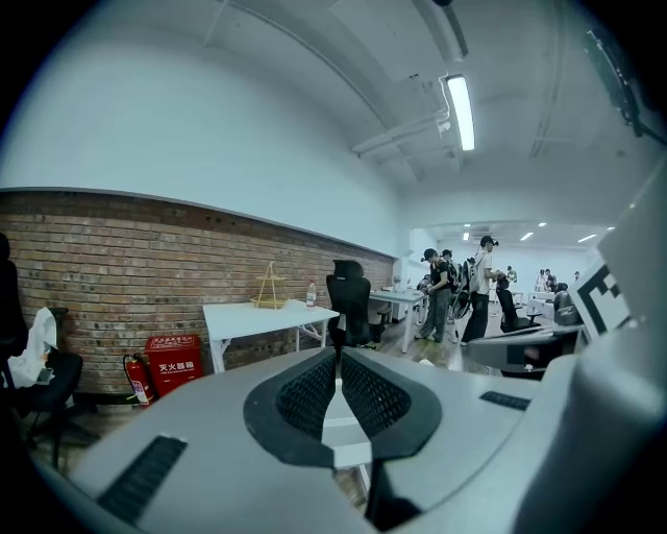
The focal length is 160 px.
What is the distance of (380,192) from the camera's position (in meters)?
2.561

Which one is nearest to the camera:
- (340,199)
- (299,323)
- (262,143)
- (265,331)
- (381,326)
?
(265,331)

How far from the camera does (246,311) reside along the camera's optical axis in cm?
94.3

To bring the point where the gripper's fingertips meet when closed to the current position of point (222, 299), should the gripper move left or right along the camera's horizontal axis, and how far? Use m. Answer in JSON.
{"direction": "left", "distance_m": 0.865}

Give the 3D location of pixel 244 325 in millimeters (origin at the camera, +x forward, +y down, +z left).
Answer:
(702, 284, 460)

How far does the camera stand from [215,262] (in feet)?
3.254

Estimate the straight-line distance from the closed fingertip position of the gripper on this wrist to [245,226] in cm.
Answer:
133.5

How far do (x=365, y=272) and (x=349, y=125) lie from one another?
7.261 feet

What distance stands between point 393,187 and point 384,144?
132.4 centimetres

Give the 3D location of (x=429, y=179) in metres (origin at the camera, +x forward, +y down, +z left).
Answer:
(2.804, -1.904, -1.990)

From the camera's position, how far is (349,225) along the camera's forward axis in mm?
1927

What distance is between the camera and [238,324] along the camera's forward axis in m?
0.704

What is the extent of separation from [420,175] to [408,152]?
0.971 metres

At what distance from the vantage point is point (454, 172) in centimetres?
244.4

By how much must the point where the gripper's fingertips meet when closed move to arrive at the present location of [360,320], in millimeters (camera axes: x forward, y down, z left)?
(1324, 431, -216)

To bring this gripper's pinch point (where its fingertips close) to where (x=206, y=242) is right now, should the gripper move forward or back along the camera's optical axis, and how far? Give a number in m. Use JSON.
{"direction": "forward", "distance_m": 0.831}

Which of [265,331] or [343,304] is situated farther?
[343,304]

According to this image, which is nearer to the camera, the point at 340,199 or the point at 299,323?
the point at 299,323

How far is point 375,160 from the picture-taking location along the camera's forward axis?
2436 mm

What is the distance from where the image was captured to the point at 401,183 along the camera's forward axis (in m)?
3.135

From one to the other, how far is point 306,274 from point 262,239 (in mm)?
580

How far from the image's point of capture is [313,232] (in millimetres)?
1525

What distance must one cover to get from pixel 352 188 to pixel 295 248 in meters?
1.166

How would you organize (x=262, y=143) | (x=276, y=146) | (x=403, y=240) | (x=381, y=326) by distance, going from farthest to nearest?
(x=403, y=240)
(x=381, y=326)
(x=276, y=146)
(x=262, y=143)

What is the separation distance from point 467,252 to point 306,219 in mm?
5578

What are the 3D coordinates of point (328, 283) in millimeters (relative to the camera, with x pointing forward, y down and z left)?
(1609, 143, 76)

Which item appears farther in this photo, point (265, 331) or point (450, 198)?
point (450, 198)
